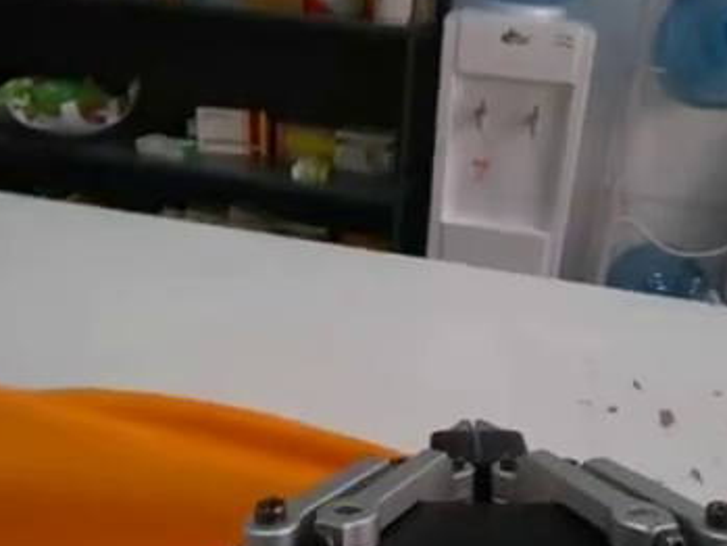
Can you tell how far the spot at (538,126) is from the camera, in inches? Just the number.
53.6
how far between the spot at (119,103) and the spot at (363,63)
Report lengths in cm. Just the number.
68.2
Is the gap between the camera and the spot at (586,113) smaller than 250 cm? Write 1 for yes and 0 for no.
1
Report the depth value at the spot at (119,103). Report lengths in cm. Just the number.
193.1
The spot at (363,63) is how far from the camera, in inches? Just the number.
68.2
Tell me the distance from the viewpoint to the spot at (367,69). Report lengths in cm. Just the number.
173.3
